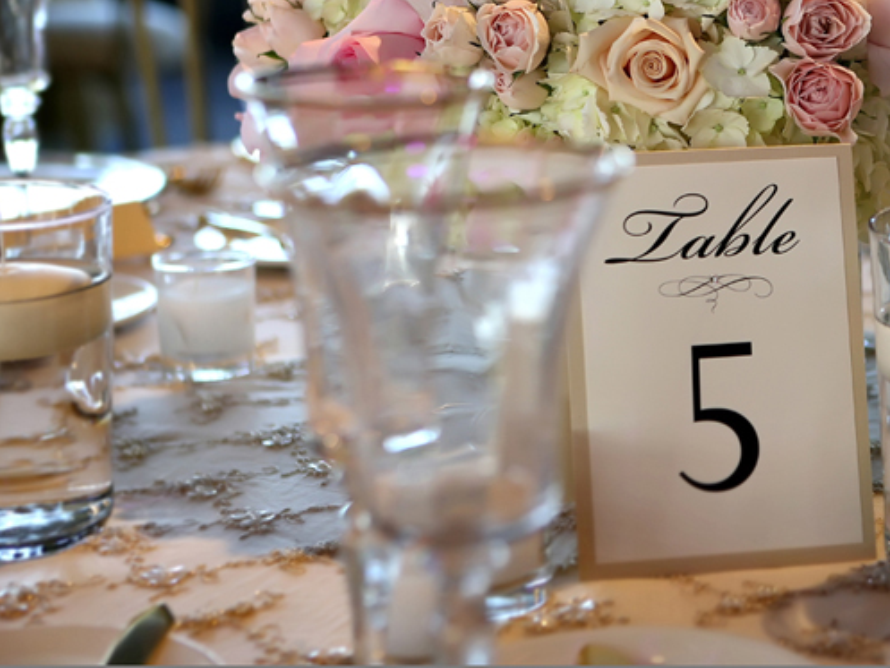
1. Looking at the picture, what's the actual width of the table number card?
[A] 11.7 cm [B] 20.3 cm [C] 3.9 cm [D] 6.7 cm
A
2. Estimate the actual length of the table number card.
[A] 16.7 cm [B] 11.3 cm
A
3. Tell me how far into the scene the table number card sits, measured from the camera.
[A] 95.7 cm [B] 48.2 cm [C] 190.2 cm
A
